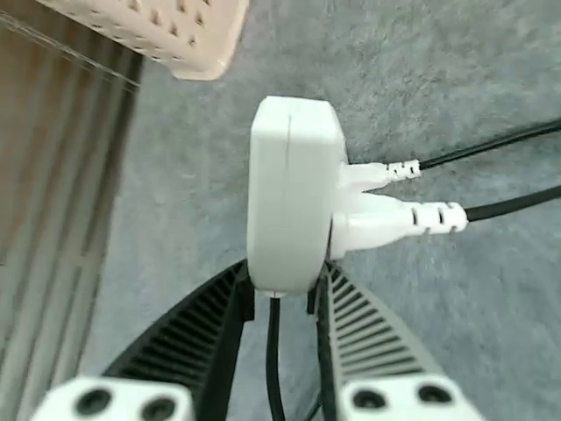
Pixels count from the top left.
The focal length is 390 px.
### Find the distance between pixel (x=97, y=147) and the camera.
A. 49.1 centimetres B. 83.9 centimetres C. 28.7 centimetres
A

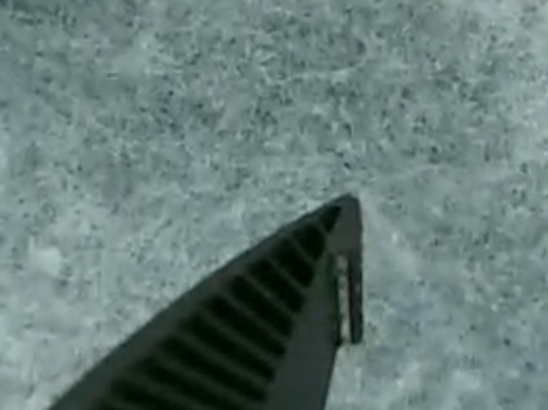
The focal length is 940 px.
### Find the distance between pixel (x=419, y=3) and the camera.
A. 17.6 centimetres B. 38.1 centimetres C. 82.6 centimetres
A

